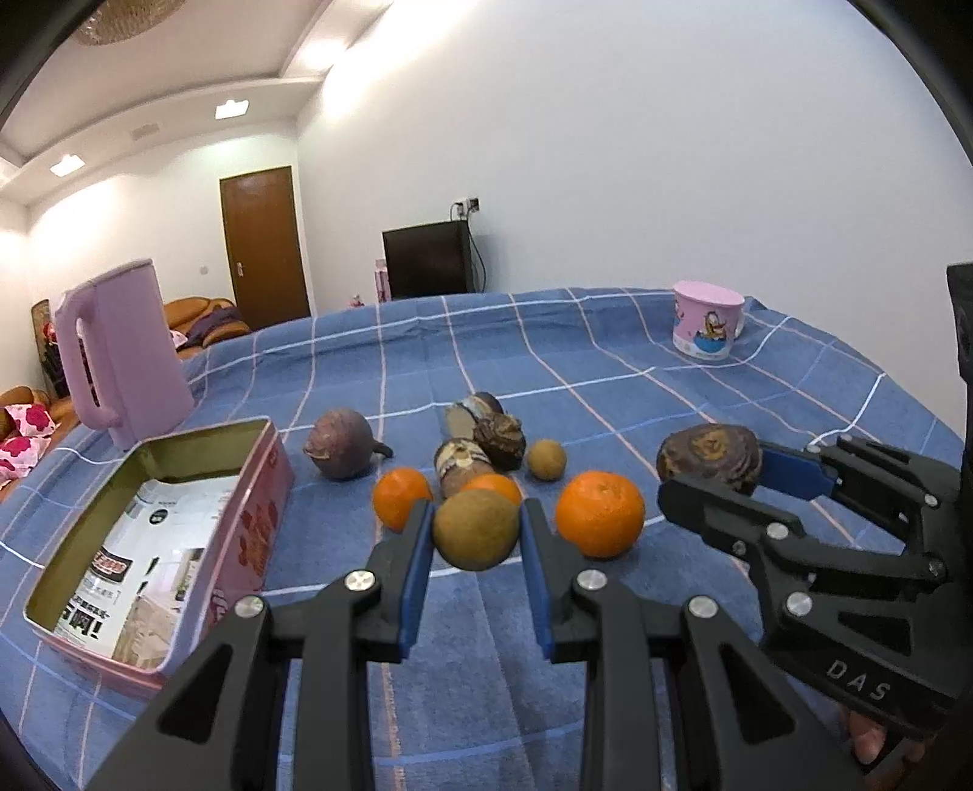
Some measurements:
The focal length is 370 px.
[request] After a left-right flip of the image, is the purple-brown fruit at (342, 443) to the left or right of the pink kettle?
[reply] left
[request] A curtain drawn sideways across the camera's view hides the small round brown fruit at (545, 457) sooner than the pink kettle. Was it drawn from the right or left?
[reply] right
[request] Which way, right or left in the camera's view, would the purple-brown fruit at (342, 443) move if kicked on the side turned toward the small round brown fruit at (545, 457)?
[reply] left
